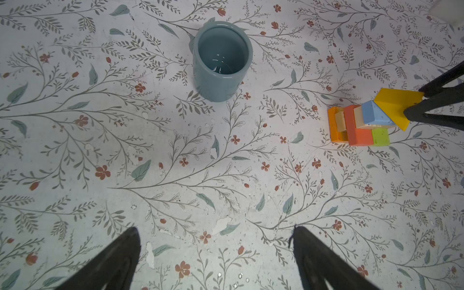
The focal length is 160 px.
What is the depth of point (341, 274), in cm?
6.0
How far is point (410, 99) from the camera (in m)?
0.209
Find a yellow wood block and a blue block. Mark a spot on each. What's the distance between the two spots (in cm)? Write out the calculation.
Yellow wood block: at (340, 115), depth ≈ 27.2 cm
Blue block: at (374, 117), depth ≈ 22.3 cm
Gap in the image plane ≈ 1.4 cm
Depth gap = 27.2 − 22.3 = 4.9 cm
Distance = √(gap in the image plane² + depth gap²) = √(1.4² + 4.9²) = 5.1 cm
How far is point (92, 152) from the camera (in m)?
0.228
